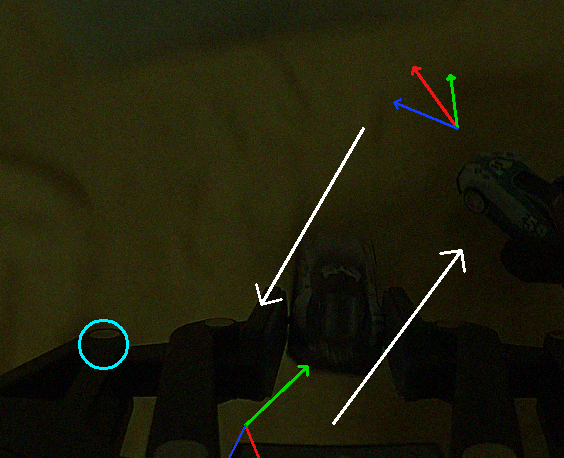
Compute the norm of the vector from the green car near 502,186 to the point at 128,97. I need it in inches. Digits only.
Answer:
7.4
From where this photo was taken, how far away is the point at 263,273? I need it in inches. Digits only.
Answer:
7.9
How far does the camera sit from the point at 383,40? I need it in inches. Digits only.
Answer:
11.2
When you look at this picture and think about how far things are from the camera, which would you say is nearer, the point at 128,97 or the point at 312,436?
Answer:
point at 312,436
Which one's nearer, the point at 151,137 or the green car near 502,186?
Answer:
green car near 502,186
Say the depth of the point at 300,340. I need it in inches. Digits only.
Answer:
5.7
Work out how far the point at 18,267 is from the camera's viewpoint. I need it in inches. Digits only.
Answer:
7.8
